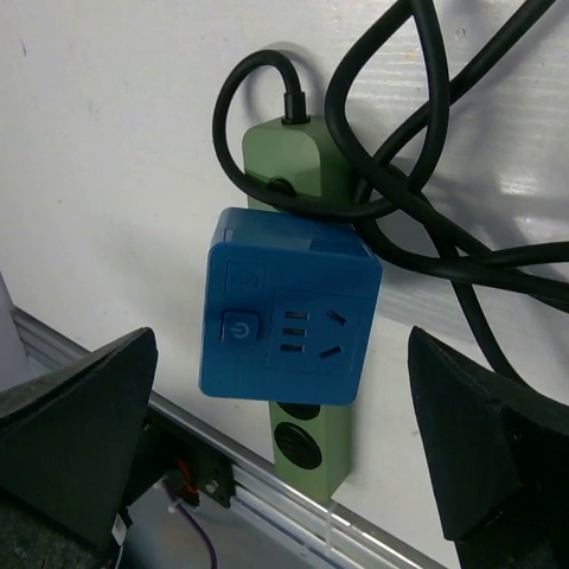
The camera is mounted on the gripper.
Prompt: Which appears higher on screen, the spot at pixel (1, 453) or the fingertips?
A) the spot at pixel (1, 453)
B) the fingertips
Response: B)

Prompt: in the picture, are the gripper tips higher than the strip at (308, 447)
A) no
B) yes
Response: B)

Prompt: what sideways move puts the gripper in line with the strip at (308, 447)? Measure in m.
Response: Right by 0.013 m.

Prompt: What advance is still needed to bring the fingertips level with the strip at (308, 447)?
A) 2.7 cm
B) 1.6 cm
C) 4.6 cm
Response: A)

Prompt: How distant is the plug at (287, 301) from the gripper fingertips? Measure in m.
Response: 0.015 m.

